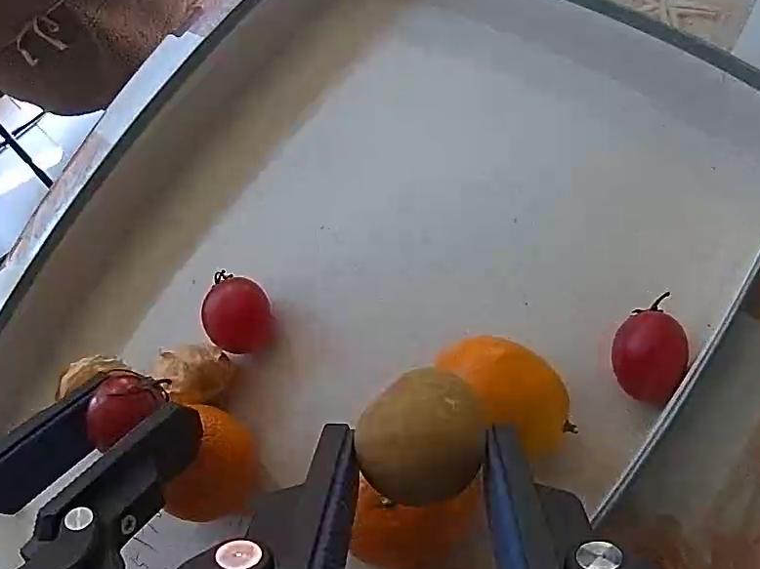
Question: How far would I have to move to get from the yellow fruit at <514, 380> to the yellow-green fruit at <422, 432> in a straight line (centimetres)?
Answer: Approx. 4 centimeters

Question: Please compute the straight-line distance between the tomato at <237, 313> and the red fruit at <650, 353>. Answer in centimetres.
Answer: Approx. 12 centimeters

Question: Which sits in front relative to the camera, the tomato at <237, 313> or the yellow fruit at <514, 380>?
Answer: The yellow fruit

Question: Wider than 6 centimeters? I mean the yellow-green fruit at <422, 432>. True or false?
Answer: False

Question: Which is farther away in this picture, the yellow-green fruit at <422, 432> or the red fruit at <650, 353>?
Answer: The red fruit

